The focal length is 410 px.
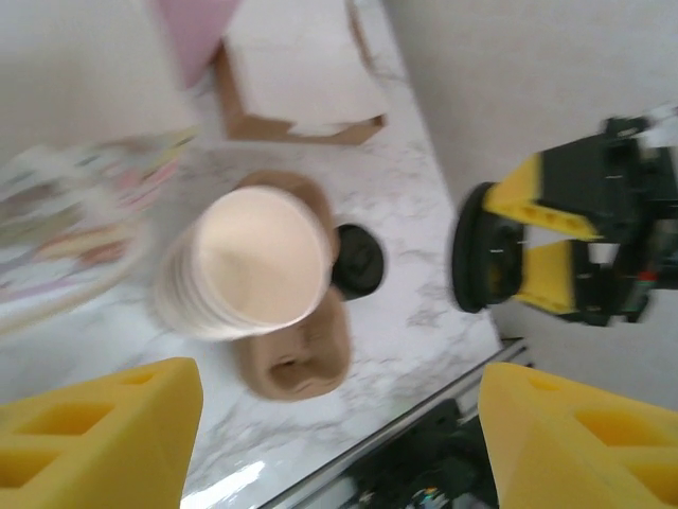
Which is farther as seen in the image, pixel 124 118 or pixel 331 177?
pixel 331 177

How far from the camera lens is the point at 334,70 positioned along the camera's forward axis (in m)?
0.54

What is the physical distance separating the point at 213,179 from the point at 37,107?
0.32 metres

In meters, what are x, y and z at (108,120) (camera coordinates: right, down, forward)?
(-0.082, -0.047, 0.146)

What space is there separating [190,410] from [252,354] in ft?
0.88

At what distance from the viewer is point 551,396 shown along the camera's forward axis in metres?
0.07

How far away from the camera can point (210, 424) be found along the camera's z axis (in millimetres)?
388

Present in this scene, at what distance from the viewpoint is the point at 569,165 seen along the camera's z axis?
9.04 inches

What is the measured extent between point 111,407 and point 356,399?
448mm

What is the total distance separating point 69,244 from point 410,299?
43.1 centimetres

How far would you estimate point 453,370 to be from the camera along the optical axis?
23.39 inches

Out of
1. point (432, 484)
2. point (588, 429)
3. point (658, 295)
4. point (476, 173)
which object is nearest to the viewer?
point (588, 429)

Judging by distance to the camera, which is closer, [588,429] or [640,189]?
[588,429]

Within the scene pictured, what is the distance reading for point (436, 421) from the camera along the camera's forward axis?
1.773 ft

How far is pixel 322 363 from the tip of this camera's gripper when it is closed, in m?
0.32

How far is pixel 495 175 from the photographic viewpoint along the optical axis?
0.69 m

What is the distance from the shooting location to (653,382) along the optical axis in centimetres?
57.7

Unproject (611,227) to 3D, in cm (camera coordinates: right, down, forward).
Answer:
(14.2, -1.3, 21.2)

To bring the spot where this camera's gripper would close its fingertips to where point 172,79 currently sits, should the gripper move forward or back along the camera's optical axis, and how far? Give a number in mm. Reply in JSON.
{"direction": "forward", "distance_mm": 68}

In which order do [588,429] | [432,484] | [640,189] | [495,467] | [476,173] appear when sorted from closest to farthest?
[588,429] < [495,467] < [640,189] < [432,484] < [476,173]

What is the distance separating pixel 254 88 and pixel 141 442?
447mm

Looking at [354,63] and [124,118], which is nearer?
[124,118]

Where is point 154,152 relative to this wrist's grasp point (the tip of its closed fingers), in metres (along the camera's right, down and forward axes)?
(-0.074, -0.070, 0.069)

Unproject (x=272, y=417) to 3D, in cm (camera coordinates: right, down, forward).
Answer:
(-6.6, 16.9, 42.5)

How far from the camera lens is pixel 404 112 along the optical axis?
67.6 centimetres

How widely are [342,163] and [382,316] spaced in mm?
214

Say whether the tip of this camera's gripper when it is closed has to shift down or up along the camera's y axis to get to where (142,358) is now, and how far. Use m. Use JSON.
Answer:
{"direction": "down", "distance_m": 0.065}
